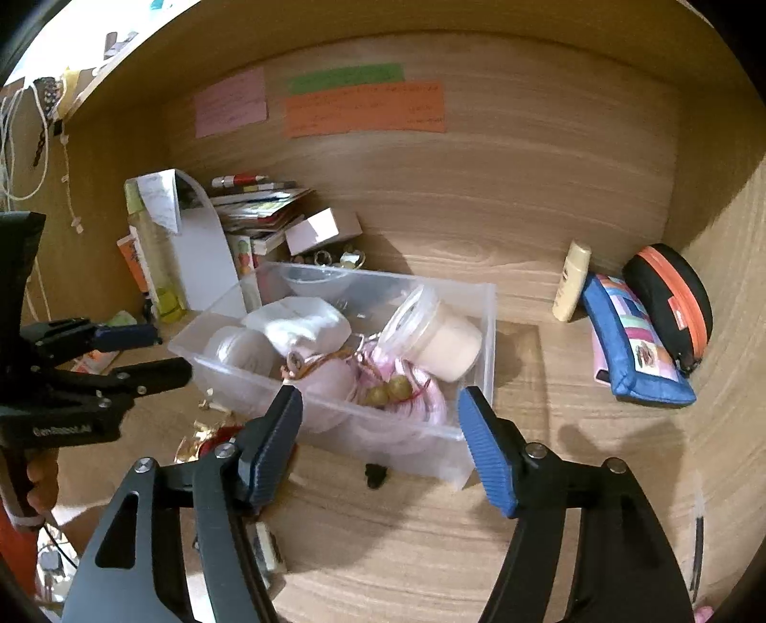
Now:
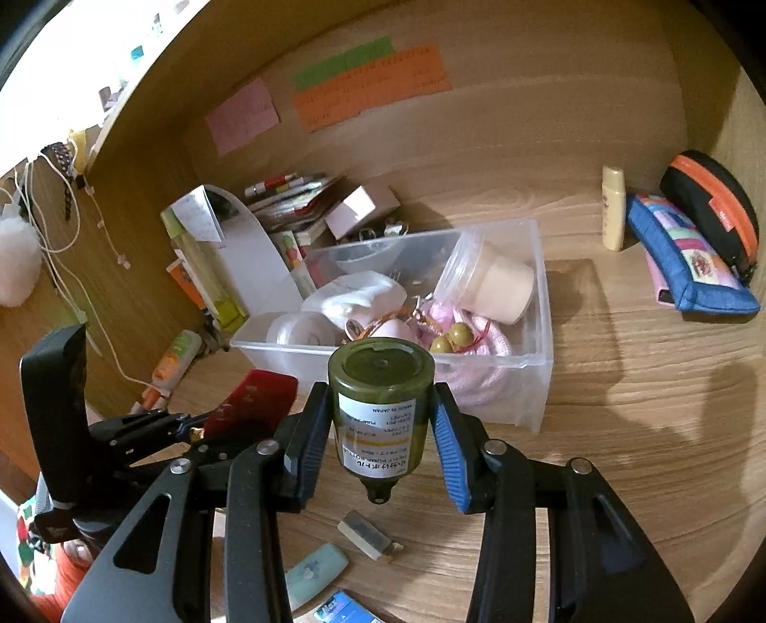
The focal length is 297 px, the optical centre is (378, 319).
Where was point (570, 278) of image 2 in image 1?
[513, 342]
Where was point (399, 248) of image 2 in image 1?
[351, 278]
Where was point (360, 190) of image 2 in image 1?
[327, 212]
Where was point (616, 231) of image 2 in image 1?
[569, 304]
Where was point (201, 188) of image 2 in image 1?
[171, 172]
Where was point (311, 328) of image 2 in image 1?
[252, 348]
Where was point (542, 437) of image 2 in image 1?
[461, 494]
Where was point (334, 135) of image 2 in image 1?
[316, 147]
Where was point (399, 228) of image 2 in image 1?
[355, 258]
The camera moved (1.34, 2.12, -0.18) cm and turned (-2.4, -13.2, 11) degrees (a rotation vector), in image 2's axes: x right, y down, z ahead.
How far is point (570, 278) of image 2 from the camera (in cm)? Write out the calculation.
Same point in image 1: (513, 342)
Lens distortion: too large to triangulate
Depth ~ 26.7 cm
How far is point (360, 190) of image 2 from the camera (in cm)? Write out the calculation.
Same point in image 1: (327, 212)
Lens distortion: too large to triangulate
Depth ~ 31.8 cm
